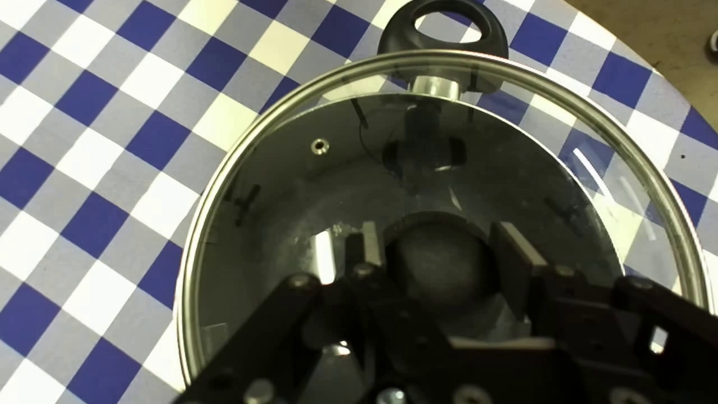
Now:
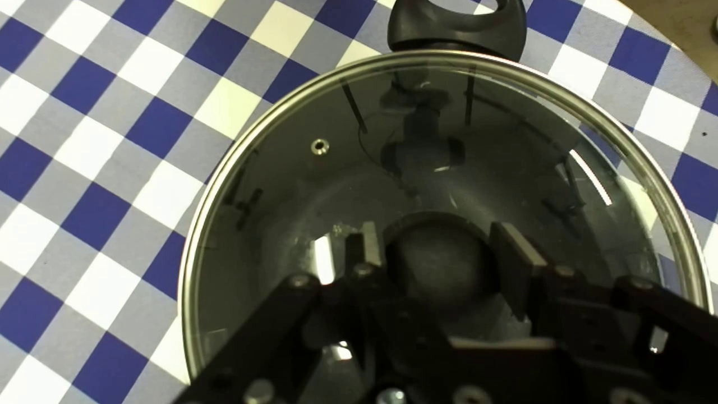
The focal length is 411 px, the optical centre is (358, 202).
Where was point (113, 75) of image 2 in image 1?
[116, 89]
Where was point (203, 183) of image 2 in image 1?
[199, 194]
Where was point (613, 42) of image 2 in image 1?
[596, 66]
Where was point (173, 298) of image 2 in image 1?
[167, 305]
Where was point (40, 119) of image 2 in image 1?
[44, 130]
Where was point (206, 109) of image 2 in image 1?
[204, 123]
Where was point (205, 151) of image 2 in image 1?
[202, 163]
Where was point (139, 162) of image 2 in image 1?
[139, 173]
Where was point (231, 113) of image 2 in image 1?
[228, 128]
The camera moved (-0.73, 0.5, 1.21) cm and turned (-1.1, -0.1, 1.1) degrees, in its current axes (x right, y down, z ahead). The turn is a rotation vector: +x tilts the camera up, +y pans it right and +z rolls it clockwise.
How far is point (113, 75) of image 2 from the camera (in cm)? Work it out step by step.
Same point in image 1: (116, 89)
Lens distortion: small
With the camera's turn undone = (116, 89) rotated by (1.1, 0.1, -1.1) degrees = (113, 85)
Parallax in y = 85 - 75 = 10 px
Pixels from centre = 85 - 202 = -117 px
Depth = (focal length * move down - pixels from centre * move ahead) / parallax = (411 * 0.5 - (-117) * 1.21) / 10 = (205.5 - (-141.57)) / 10 = 347.07 / 10 = 34.7 cm
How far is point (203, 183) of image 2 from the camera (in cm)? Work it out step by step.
Same point in image 1: (199, 194)
Lens distortion: small
With the camera's turn undone = (199, 194) rotated by (1.1, 0.1, -1.1) degrees = (200, 189)
Parallax in y = 189 - 183 = 6 px, too small to triangulate
Depth ~ 33.2 cm
